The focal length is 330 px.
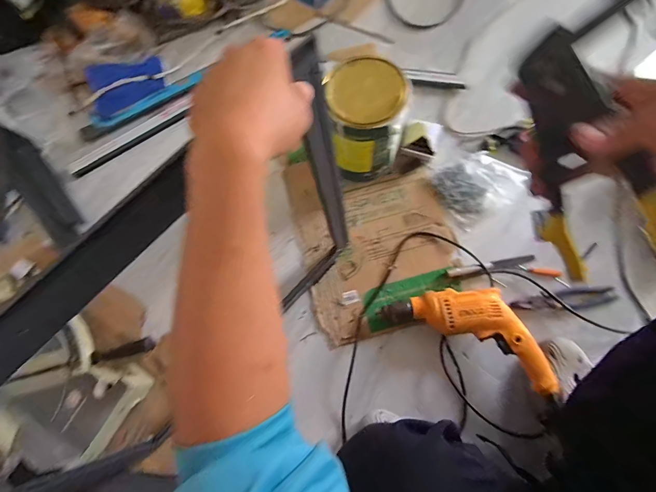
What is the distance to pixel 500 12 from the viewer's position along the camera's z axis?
3.105ft

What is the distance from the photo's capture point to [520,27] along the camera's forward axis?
0.946m

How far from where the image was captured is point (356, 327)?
0.682 m

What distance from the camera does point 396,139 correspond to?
677 millimetres

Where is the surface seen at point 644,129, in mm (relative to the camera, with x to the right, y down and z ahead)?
(224, -83, 233)

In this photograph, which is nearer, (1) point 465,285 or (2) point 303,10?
(1) point 465,285

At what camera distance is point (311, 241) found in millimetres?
741

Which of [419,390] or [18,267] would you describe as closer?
[419,390]

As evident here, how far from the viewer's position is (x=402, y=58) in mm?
911

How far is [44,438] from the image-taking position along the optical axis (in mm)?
576

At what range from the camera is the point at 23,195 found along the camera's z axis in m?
0.851

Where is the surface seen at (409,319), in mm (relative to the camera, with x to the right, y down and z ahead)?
(163, 147, 656)

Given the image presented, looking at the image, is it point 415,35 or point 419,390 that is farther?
point 415,35

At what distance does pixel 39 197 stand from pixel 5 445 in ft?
1.903

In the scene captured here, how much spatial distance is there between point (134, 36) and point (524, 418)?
1.312 meters

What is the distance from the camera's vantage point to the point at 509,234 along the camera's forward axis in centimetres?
85.7

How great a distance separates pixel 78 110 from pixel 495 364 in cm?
119.8

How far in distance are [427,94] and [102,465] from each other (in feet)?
3.450

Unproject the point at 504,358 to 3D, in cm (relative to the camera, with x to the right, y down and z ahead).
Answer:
(34.1, 21.7, 63.5)

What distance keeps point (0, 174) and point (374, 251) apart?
996mm

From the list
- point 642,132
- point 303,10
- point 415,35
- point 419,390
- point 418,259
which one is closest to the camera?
point 642,132

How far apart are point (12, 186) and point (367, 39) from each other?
1.022 metres

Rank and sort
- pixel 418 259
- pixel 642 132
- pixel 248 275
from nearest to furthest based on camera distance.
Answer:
pixel 248 275 → pixel 642 132 → pixel 418 259
